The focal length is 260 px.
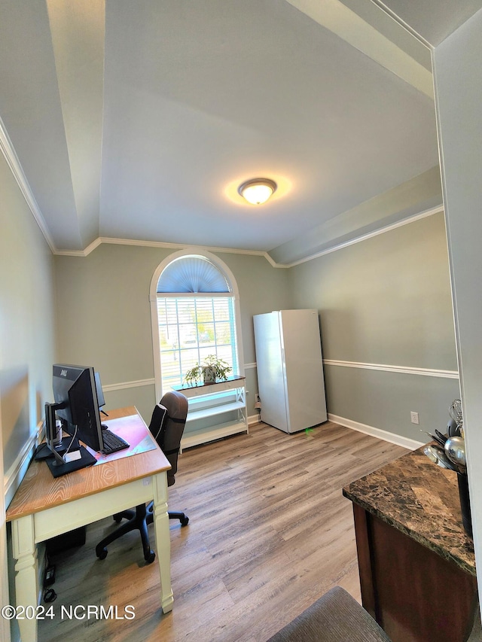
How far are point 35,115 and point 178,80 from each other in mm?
650

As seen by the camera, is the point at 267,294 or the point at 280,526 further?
the point at 267,294

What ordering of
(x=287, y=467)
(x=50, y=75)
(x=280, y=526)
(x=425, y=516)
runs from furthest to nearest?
(x=287, y=467) > (x=280, y=526) > (x=50, y=75) > (x=425, y=516)

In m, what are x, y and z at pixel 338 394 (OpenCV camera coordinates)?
(1.37, 1.03, 3.66)

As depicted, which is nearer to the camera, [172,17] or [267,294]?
[172,17]

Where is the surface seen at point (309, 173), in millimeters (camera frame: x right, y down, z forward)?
(549, -1175, 2078)

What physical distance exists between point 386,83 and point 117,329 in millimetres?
3149

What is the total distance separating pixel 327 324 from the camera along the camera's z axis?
3777 millimetres

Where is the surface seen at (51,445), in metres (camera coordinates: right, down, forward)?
(-1.10, 0.72, 1.51)

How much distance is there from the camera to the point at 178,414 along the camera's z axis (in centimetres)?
180

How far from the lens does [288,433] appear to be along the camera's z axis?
135 inches

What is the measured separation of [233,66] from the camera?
117cm

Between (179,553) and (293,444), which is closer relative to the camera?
(179,553)

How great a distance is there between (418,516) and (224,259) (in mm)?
3494

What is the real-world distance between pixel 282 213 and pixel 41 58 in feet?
7.29

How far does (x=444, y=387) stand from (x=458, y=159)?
273cm

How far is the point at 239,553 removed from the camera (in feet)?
5.58

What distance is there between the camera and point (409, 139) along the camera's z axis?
1737 mm

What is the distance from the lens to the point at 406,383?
2891mm

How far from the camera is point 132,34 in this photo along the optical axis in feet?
3.34

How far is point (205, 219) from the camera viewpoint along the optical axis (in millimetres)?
2789

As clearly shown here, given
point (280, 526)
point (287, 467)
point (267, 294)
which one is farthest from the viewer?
point (267, 294)

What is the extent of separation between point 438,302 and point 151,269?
10.7 feet
